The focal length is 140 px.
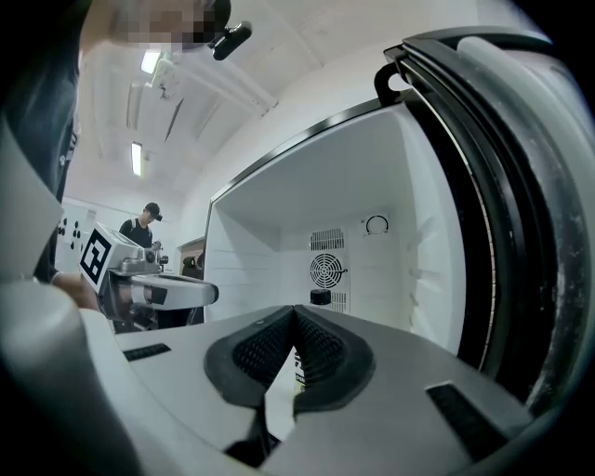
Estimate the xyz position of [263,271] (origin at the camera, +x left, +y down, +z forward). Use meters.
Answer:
(0.098, 0.101, 0.395)

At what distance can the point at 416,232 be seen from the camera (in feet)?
0.416

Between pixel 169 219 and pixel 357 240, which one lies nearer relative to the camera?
pixel 357 240

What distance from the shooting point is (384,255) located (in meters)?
0.261

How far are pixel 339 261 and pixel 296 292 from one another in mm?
154

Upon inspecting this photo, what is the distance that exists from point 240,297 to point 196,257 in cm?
241.3

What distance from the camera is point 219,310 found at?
0.281 meters

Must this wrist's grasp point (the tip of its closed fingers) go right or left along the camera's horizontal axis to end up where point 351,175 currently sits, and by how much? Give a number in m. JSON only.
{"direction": "right", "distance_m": 0.085}

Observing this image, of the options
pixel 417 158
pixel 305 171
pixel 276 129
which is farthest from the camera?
pixel 276 129

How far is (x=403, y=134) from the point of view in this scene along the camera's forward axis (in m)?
0.097

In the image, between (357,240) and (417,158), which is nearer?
(417,158)

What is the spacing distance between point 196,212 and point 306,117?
2455mm

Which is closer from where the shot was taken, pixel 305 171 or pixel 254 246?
pixel 305 171

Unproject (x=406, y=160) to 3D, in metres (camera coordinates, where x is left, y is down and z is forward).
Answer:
(-0.109, -0.076, 0.109)

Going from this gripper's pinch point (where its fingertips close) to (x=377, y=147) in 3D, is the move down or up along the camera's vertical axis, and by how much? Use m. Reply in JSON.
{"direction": "up", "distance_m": 0.153}

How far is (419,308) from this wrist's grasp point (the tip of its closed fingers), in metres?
0.161

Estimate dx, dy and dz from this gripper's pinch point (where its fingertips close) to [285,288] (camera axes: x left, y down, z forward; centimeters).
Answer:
(2.7, 10.2, 29.5)

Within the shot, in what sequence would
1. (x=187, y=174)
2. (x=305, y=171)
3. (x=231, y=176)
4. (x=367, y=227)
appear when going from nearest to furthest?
(x=305, y=171), (x=367, y=227), (x=231, y=176), (x=187, y=174)

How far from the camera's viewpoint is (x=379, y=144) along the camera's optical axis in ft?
0.410

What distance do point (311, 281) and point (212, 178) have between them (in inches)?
97.85

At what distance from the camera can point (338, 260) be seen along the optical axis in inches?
12.50

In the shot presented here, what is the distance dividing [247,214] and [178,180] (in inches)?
177.21

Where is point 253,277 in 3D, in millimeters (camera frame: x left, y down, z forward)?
(120, 112, 366)

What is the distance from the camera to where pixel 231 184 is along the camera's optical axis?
0.825ft

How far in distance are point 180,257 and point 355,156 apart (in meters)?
4.551

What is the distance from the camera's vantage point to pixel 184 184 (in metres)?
3.237

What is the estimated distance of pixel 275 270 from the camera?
16.85 inches
